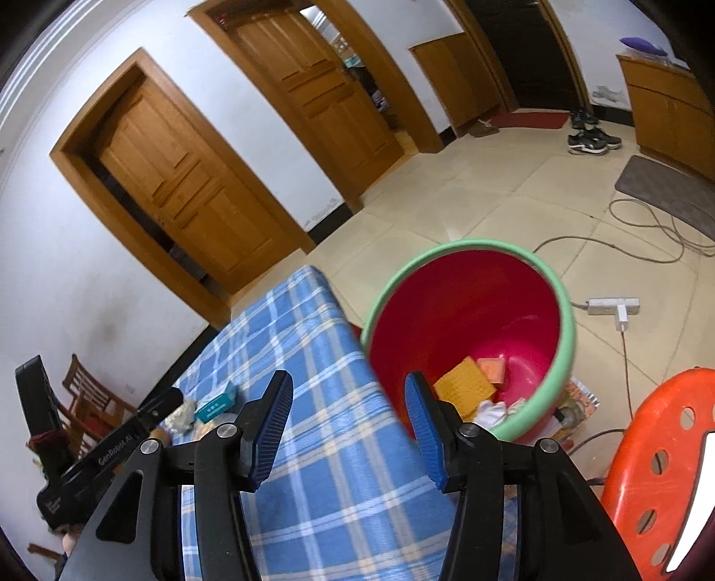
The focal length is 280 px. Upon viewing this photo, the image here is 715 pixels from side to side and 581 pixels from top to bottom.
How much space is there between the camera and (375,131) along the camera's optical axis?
6.723ft

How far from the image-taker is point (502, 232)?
1.018m

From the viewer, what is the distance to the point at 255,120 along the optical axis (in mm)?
1368

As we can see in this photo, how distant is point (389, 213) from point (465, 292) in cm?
143.5

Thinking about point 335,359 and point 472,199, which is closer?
point 335,359

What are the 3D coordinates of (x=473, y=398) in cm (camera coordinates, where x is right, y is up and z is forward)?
(18.9, -14.4, 38.2)

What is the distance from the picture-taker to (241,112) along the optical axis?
1308mm

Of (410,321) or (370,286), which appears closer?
(410,321)

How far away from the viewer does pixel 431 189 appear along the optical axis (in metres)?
1.576

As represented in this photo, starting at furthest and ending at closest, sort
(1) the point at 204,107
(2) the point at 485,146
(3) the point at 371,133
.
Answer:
(3) the point at 371,133
(2) the point at 485,146
(1) the point at 204,107

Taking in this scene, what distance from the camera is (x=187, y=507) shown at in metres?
0.259

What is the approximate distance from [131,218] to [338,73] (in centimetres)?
197.4

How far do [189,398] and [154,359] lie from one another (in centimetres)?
190.1

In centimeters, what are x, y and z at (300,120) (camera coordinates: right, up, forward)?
(-33.2, 121.4, 149.6)

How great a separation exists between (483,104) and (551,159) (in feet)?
3.866

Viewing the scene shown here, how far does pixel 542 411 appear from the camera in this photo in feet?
0.519

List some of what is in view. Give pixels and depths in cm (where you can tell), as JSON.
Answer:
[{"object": "power strip", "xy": [612, 306]}, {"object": "wooden chair", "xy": [85, 402]}, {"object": "bin", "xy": [568, 330], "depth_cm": 17.1}, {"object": "orange plastic stool", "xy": [661, 469]}]

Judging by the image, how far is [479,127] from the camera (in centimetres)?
172.7
